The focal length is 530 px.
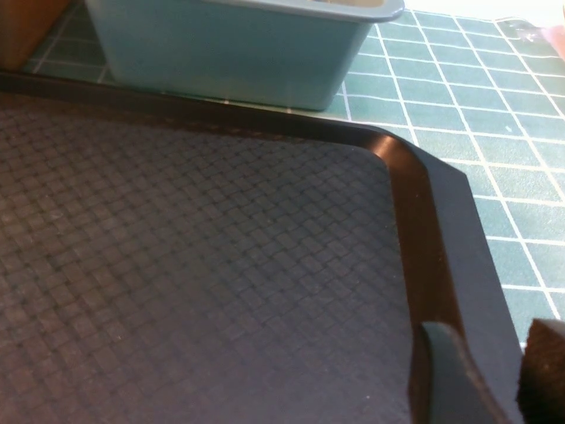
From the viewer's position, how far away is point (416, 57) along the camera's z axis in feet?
1.686

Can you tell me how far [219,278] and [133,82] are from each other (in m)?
0.193

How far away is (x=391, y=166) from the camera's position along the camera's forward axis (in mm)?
369

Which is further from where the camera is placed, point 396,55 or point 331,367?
point 396,55

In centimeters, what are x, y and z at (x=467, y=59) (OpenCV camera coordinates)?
(18.3, -15.1, 52.8)

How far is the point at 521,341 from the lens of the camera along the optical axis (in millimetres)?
279

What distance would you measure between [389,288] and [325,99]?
7.04 inches

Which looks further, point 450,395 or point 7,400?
point 7,400

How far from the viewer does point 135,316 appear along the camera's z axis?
9.99 inches

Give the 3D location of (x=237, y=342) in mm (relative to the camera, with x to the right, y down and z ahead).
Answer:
(-21, 61, 251)

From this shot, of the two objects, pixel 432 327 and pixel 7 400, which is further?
pixel 7 400

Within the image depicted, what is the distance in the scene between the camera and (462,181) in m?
0.319

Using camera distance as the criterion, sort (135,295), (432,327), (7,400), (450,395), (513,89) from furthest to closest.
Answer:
(513,89) → (135,295) → (7,400) → (432,327) → (450,395)

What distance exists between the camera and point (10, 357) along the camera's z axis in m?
0.230

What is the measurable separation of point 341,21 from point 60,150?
195 mm

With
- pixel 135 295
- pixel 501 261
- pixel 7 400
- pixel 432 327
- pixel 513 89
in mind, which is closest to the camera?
pixel 432 327

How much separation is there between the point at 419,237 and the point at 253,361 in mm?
120

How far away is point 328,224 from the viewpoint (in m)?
0.319

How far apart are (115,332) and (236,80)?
0.710 feet

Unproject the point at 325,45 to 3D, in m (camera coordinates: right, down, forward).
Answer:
(0.029, -0.113, 0.365)

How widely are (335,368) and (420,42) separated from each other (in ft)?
1.312

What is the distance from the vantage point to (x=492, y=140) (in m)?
0.423

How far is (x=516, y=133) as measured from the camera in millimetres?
435
